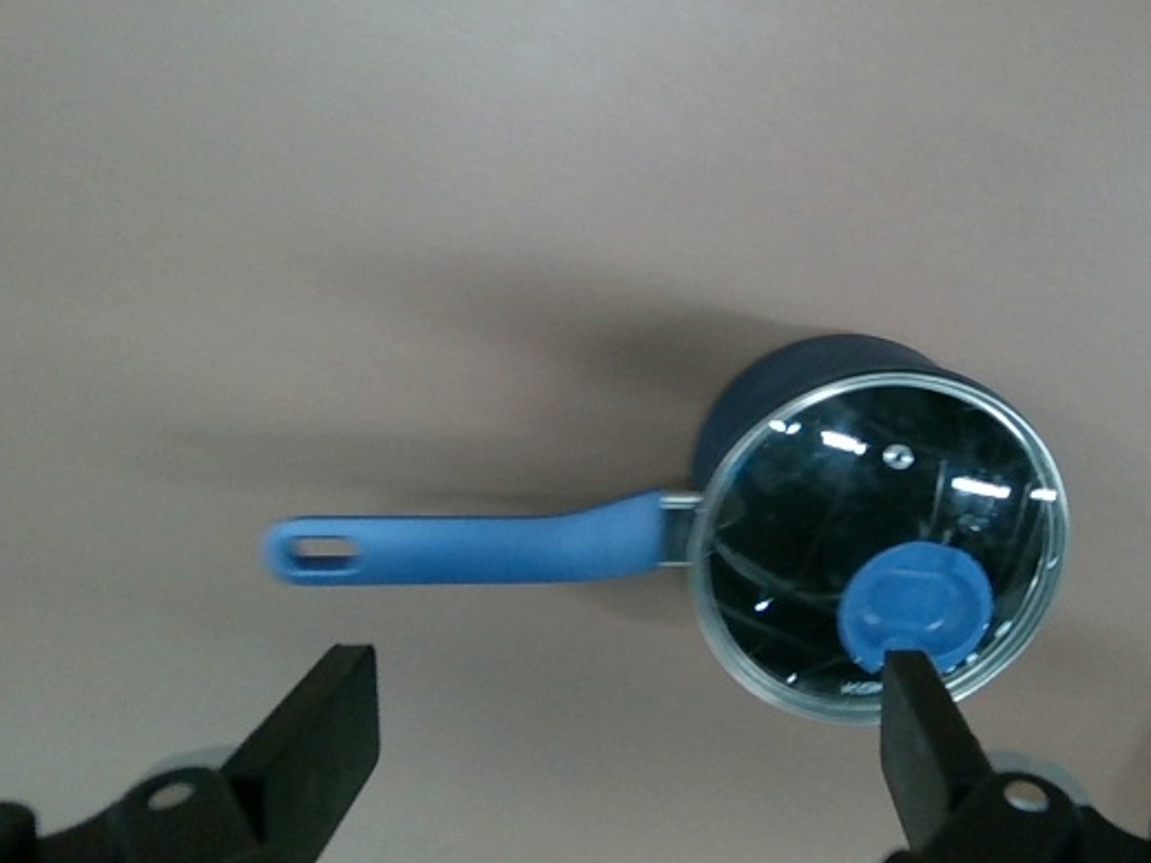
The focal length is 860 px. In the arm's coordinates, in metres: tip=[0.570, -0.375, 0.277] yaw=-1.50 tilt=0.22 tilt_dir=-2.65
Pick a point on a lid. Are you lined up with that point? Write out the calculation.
Lid: at (888, 514)
Where the gripper would land: (615, 309)
Offset right in the image: about 0.112 m
Offset up in the image: about -0.069 m
Image right, in the arm's axes = (cos(yaw), sin(yaw)) = (cos(-1.50), sin(-1.50)) = (0.071, -0.997)
Image up, in the arm's axes = (-sin(yaw), cos(yaw)) = (0.997, 0.071)
Move = offset right * image right + offset up * image up = 0.112 * (0.071, -0.997) + (-0.069) * (0.997, 0.071) = (-0.061, -0.117) m
Target = tip + move = (0.570, -0.375) + (-0.061, -0.117) = (0.509, -0.492) m
Distance to move = sqrt((-0.061)^2 + (-0.117)^2) = 0.132 m
Lined up (within 0.02 m)? 0.132 >= 0.02, so no
